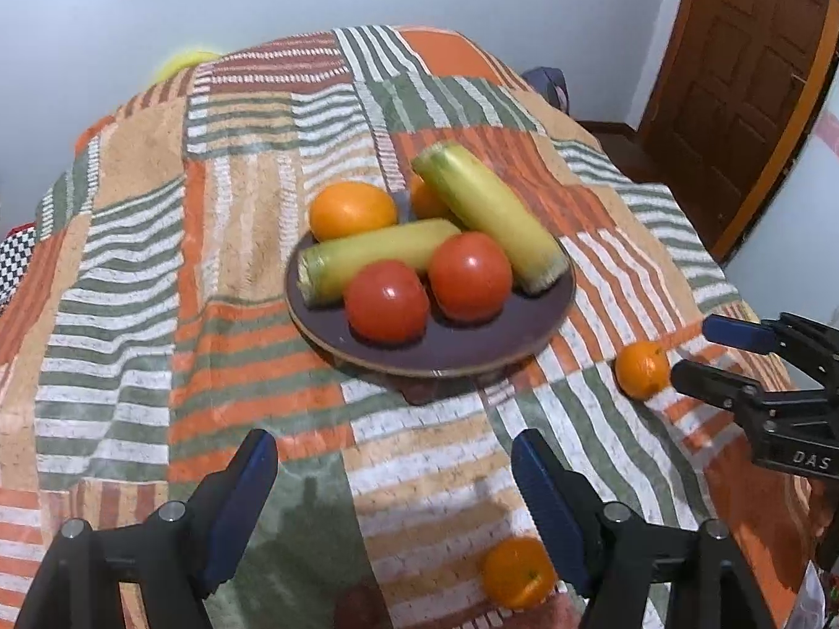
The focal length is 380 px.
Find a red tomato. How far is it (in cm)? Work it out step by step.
Pixel: (386, 300)
Edge pixels: (373, 262), (398, 343)
Span in pixels = √((398 − 373)² + (343 − 262)²) = 85 px
Actual span ≈ 4.5 cm
Distance = focal length × actual span ÷ span in pixels = 380 × 4.5 ÷ 85 = 20.1 cm
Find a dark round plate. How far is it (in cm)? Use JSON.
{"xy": [451, 350], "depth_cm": 21.1}
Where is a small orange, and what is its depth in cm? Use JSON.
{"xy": [516, 574], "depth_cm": 13.1}
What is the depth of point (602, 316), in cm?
23.5
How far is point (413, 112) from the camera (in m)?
0.362
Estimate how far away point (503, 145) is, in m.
0.361
